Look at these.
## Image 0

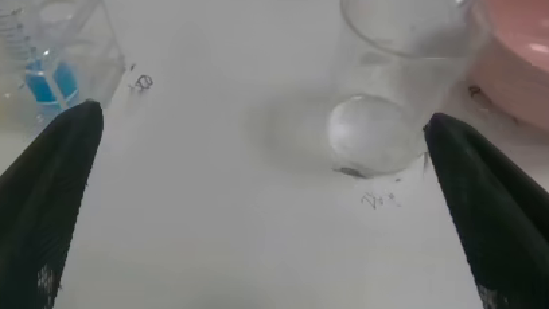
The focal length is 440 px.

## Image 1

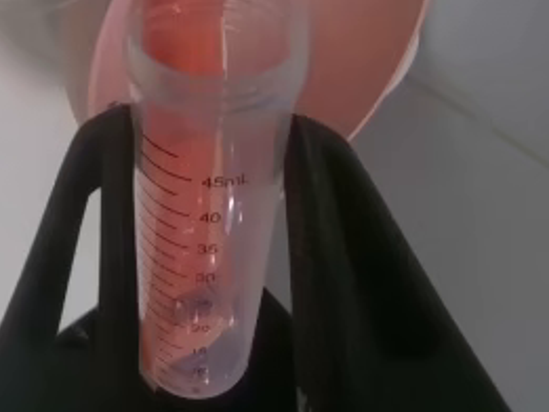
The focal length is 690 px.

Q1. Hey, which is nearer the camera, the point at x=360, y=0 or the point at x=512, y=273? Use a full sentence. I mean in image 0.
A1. For the point at x=360, y=0 versus the point at x=512, y=273, closer to the camera is the point at x=512, y=273.

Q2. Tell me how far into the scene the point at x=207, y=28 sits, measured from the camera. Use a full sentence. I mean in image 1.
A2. The range from the camera to the point at x=207, y=28 is 12.0 cm.

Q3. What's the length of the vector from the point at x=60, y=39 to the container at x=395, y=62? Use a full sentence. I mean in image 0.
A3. Between the point at x=60, y=39 and the container at x=395, y=62, the distance is 20.5 cm.

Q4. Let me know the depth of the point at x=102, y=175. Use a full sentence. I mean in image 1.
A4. The scene depth at the point at x=102, y=175 is 10.9 cm.

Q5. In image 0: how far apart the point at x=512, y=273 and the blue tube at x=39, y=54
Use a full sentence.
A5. distance from the point at x=512, y=273 to the blue tube at x=39, y=54 is roughly 26.4 cm

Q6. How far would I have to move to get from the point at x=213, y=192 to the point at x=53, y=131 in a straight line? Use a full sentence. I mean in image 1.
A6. The distance separating the point at x=213, y=192 and the point at x=53, y=131 is roughly 18.3 cm.

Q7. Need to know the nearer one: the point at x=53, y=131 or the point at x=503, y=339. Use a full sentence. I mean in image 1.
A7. In the comparison between the point at x=53, y=131 and the point at x=503, y=339, the closer to the camera is the point at x=53, y=131.

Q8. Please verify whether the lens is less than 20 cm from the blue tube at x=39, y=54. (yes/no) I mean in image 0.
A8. No.

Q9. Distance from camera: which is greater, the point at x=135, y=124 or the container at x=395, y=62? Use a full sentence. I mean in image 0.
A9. Checking the point at x=135, y=124 against the container at x=395, y=62, the farther from the camera turns out to be the point at x=135, y=124.

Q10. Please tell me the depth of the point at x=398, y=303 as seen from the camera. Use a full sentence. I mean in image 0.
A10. Seen from the camera, the point at x=398, y=303 lies at a depth of 25.1 cm.

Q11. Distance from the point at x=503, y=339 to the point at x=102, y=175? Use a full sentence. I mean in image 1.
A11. Going straight from the point at x=102, y=175 to the point at x=503, y=339 covers 44.0 cm.

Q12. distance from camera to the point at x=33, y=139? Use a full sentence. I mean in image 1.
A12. In camera coordinates, the point at x=33, y=139 has a depth of 27.9 cm.

